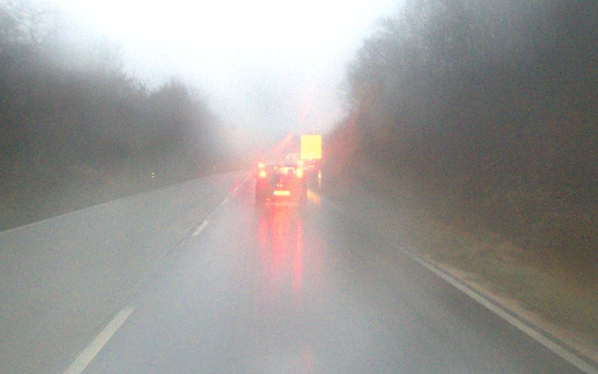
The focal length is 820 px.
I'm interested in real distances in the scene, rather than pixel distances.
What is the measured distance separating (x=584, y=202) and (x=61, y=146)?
31196mm

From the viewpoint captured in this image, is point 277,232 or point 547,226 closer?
point 547,226

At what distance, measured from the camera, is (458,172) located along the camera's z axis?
107ft

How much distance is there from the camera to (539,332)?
7553 millimetres

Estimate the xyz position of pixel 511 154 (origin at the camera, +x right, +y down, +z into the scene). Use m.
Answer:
(7.01, -1.03, 27.18)

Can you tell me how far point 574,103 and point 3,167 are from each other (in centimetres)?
2237

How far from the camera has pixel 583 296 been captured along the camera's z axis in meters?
9.18

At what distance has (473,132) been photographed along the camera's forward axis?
42.5 m

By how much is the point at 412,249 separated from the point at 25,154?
24.9 meters

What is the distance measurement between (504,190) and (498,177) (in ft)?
1.50

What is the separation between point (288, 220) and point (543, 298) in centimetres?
1626

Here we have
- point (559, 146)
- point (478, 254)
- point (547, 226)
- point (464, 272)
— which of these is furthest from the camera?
point (559, 146)

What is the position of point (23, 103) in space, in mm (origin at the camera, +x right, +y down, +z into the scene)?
(-10355, -2985, 30438)

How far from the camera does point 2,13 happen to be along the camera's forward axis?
33613mm

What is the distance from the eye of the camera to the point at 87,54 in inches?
2115

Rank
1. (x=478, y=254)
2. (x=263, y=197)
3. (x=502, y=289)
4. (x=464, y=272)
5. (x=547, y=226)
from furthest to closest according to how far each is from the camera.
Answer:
(x=263, y=197)
(x=547, y=226)
(x=478, y=254)
(x=464, y=272)
(x=502, y=289)

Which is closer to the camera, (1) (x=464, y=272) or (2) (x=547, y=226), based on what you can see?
(1) (x=464, y=272)

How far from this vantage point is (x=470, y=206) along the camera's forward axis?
2824 cm

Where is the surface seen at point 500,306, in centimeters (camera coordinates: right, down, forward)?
(225, 127, 928)

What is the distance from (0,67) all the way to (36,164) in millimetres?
6243

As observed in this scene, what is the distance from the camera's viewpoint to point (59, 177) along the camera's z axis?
3691 centimetres

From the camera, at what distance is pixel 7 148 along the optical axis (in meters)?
34.4

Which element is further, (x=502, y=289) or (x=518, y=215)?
(x=518, y=215)
